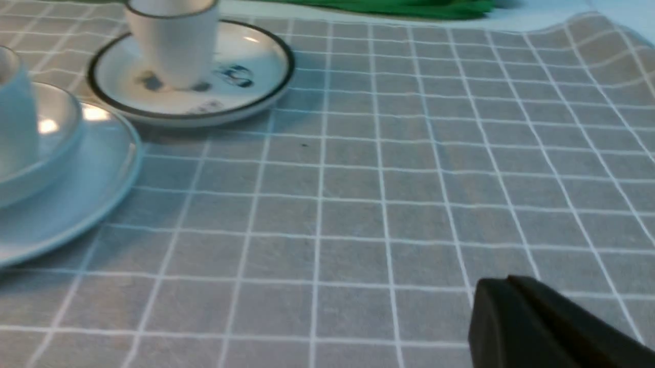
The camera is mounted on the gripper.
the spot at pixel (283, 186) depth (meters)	0.358
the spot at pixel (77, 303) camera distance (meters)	0.272
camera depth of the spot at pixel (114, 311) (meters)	0.270
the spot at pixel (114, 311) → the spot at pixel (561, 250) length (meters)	0.293
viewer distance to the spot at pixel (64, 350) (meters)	0.250
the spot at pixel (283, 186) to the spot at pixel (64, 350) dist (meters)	0.175
